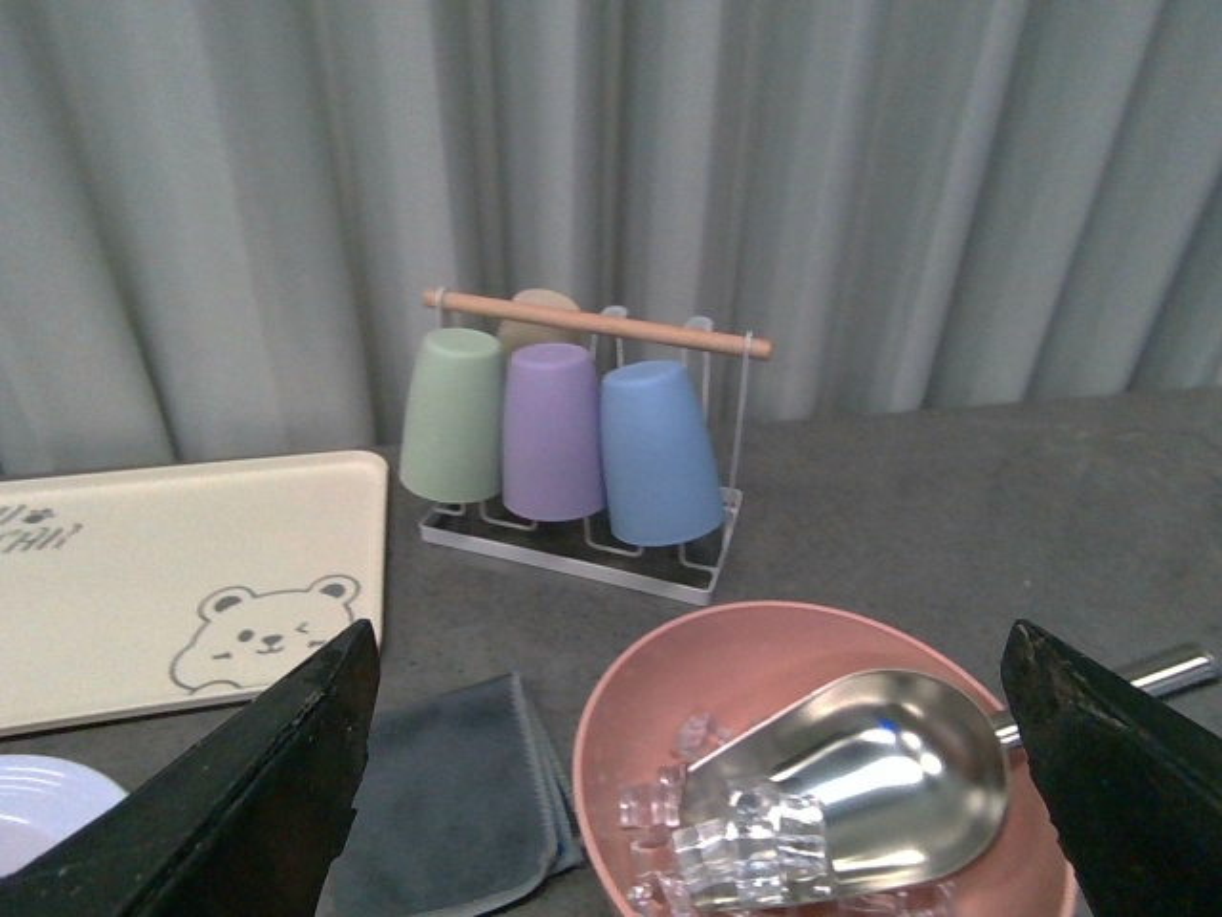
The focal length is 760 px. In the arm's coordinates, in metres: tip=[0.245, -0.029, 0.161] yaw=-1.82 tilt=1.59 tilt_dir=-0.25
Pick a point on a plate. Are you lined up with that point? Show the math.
Plate: pixel (42, 795)
Spot straight below the gripper: below the picture
Error right in the picture ≈ -0.286 m
Error up in the picture ≈ 0.167 m
Picture right, in the arm's axes = (cos(yaw), sin(yaw)) = (cos(-1.82), sin(-1.82)) = (-0.247, -0.969)
Picture up, in the arm's axes = (-sin(yaw), cos(yaw)) = (0.969, -0.247)
Move = error right · picture right + error up · picture up = -0.286 · (-0.247, -0.969) + 0.167 · (0.969, -0.247) = (0.232, 0.236) m
New position = tip + move = (0.245, -0.029) + (0.232, 0.236) = (0.477, 0.207) m
Distance to move = √(0.232² + 0.236²) = 0.331 m
Lined up (within 0.02 m)? 0.331 ≥ 0.02, so no
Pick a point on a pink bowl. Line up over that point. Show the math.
Pink bowl: pixel (650, 709)
Spot straight below the gripper: below the picture
Error right in the picture ≈ 0.014 m
Error up in the picture ≈ 0.201 m
Picture right, in the arm's axes = (cos(yaw), sin(yaw)) = (cos(-1.82), sin(-1.82)) = (-0.247, -0.969)
Picture up, in the arm's axes = (-sin(yaw), cos(yaw)) = (0.969, -0.247)
Move = error right · picture right + error up · picture up = 0.014 · (-0.247, -0.969) + 0.201 · (0.969, -0.247) = (0.191, -0.063) m
New position = tip + move = (0.245, -0.029) + (0.191, -0.063) = (0.436, -0.092) m
Distance to move = √(0.191² + (-0.063)²) = 0.201 m
Already lined up (within 0.02 m)? 0.201 ≥ 0.02, so no
